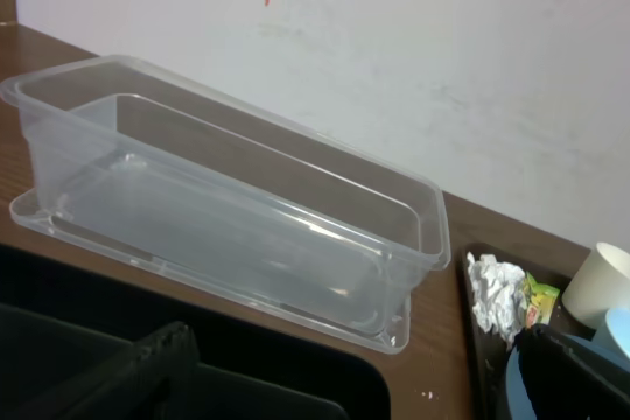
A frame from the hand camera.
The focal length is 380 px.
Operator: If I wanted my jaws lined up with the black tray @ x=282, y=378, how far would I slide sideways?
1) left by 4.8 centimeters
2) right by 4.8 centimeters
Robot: 1
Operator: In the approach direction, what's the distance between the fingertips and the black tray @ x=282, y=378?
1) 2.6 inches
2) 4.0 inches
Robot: 2
